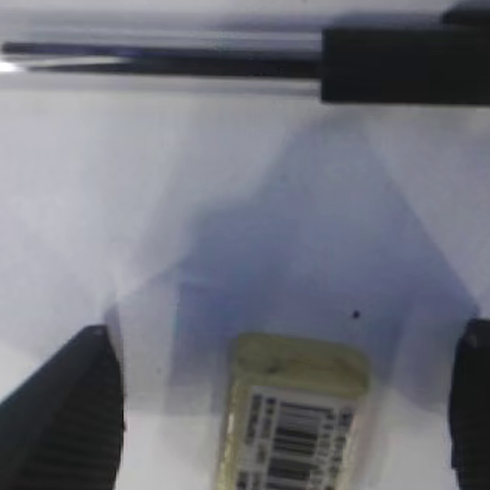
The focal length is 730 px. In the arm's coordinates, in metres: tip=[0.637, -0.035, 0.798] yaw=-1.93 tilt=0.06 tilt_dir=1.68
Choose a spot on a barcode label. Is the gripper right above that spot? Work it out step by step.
Barcode label: pixel (291, 440)
Spot straight below the gripper: (282, 343)
Error right in the image ≈ 0.002 m
Error up in the image ≈ -0.009 m
Image right, in the arm's axes = (cos(yaw), sin(yaw)) = (cos(-1.93), sin(-1.93)) = (-0.352, -0.936)
Image up, in the arm's axes = (-sin(yaw), cos(yaw)) = (0.936, -0.352)
Move = error right · image right + error up · image up = 0.002 · (-0.352, -0.936) + (-0.009) · (0.936, -0.352) = (-0.009, 0.001) m
Target = tip + move = (0.637, -0.035) + (-0.009, 0.001) = (0.628, -0.034) m
Distance to move = √((-0.009)² + 0.001²) = 0.009 m
Lined up (within 0.02 m)? 0.009 < 0.02, so yes
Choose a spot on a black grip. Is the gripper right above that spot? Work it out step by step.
Black grip: pixel (435, 66)
Spot straight below the gripper: (282, 343)
Error right in the image ≈ 0.020 m
Error up in the image ≈ 0.049 m
Image right, in the arm's axes = (cos(yaw), sin(yaw)) = (cos(-1.93), sin(-1.93)) = (-0.352, -0.936)
Image up, in the arm's axes = (-sin(yaw), cos(yaw)) = (0.936, -0.352)
Move = error right · image right + error up · image up = 0.020 · (-0.352, -0.936) + 0.049 · (0.936, -0.352) = (0.039, -0.036) m
Target = tip + move = (0.637, -0.035) + (0.039, -0.036) = (0.676, -0.071) m
Distance to move = √(0.039² + (-0.036)²) = 0.053 m
Lined up (within 0.02 m)? 0.053 ≥ 0.02, so no
